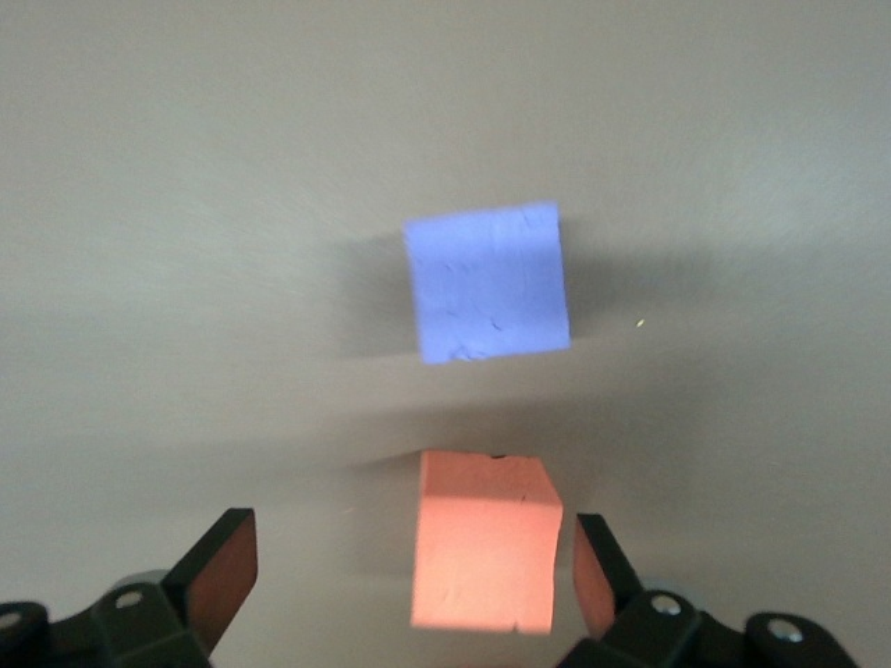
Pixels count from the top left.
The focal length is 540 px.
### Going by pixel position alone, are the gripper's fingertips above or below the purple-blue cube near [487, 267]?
Below

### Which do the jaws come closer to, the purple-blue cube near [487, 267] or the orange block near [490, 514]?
The orange block

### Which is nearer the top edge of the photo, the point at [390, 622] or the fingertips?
The fingertips

